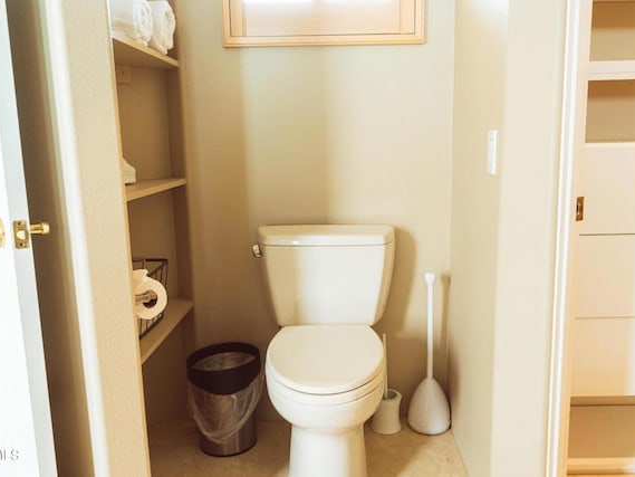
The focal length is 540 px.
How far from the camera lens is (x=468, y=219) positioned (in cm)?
179

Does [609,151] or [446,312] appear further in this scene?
[446,312]

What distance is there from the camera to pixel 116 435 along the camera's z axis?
4.24 feet

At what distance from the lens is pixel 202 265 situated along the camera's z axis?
2.11 meters

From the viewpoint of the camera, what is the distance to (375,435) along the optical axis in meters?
2.06

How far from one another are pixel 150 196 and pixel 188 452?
0.96 m

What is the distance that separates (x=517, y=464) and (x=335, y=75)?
1417 mm

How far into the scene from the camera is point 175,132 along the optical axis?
2.04 metres

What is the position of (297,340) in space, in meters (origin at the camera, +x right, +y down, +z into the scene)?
(-0.07, 0.34, 1.78)

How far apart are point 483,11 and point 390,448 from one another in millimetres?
1504

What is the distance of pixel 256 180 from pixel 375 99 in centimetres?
54

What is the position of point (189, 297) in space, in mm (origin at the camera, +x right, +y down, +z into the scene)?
(-504, 232, 2121)

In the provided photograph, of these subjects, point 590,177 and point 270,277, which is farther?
point 270,277

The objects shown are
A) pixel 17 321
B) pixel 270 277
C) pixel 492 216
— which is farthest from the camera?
pixel 270 277

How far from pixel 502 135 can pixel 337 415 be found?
87cm

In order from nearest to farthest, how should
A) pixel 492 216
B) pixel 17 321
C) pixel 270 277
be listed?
pixel 17 321, pixel 492 216, pixel 270 277

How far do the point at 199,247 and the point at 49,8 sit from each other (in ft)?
3.60

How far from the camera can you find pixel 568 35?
1.26 metres

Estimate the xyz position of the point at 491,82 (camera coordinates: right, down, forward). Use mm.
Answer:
(479, -430, 1466)

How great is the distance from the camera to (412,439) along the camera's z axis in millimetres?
2016

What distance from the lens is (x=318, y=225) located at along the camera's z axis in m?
2.06

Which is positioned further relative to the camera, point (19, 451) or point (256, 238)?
point (256, 238)

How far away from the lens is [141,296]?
5.07 ft
